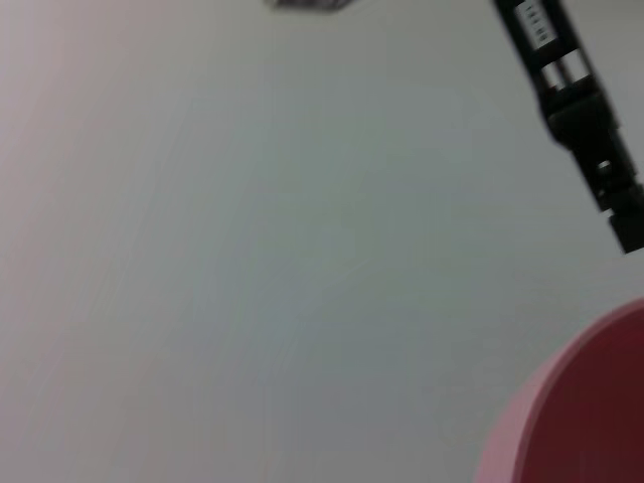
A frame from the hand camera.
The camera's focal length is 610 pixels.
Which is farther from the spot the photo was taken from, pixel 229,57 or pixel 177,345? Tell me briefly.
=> Of pixel 229,57 and pixel 177,345, the one farther from the camera is pixel 229,57.
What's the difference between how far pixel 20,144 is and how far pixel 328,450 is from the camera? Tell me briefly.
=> With pixel 328,450 set to zero depth, pixel 20,144 sits at 14.5 centimeters.
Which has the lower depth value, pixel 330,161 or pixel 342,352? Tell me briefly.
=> Between pixel 330,161 and pixel 342,352, the lens is nearest to pixel 342,352.
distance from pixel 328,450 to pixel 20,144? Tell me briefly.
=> The 3D distance between pixel 328,450 and pixel 20,144 comes to 39.4 centimeters.
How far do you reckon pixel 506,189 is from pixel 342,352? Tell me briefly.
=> Going straight from pixel 506,189 to pixel 342,352 covers 18.9 centimeters.
